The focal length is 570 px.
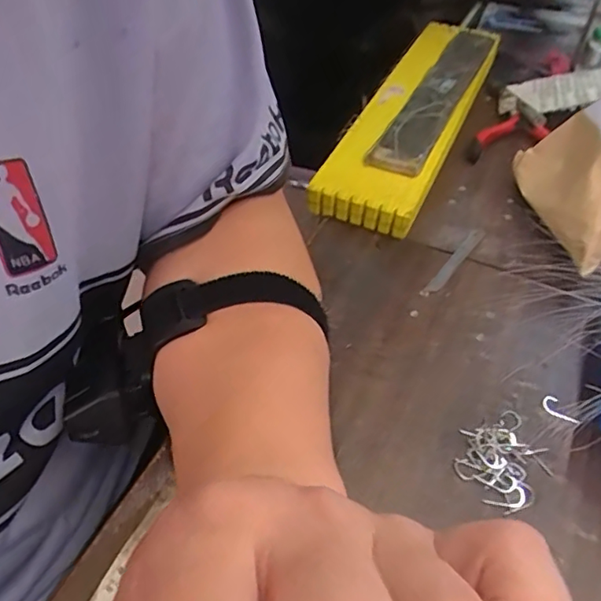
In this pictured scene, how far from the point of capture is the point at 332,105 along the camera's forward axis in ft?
2.518

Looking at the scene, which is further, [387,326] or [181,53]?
[387,326]

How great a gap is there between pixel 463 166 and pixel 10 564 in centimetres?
42.9

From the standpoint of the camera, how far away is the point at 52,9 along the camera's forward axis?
0.713 feet

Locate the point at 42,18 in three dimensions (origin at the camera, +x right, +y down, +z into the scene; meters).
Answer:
(-0.098, -0.108, 0.216)

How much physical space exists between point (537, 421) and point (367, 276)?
14.5 cm

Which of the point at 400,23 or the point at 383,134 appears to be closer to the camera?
the point at 383,134

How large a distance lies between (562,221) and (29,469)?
1.207 feet

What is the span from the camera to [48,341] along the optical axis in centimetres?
26.5

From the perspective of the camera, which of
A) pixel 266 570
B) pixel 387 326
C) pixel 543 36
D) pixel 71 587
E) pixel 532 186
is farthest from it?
pixel 543 36

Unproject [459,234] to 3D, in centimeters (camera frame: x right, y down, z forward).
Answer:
(12.2, -5.0, 43.6)

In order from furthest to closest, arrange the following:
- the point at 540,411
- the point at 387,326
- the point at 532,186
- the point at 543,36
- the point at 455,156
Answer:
the point at 543,36
the point at 455,156
the point at 532,186
the point at 387,326
the point at 540,411

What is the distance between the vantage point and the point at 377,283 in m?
0.393

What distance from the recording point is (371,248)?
0.416 meters

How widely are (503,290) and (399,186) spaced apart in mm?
112

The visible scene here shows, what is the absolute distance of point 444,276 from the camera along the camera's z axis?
15.40 inches

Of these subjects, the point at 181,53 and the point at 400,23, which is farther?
the point at 400,23

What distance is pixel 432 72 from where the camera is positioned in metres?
0.540

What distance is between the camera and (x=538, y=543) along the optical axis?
0.123 meters

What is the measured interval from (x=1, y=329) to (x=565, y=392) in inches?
11.77

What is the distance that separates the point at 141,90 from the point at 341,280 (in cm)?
19.3

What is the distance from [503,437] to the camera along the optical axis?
30.8 centimetres

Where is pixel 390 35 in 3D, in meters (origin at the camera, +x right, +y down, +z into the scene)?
(0.108, -0.316, 0.677)
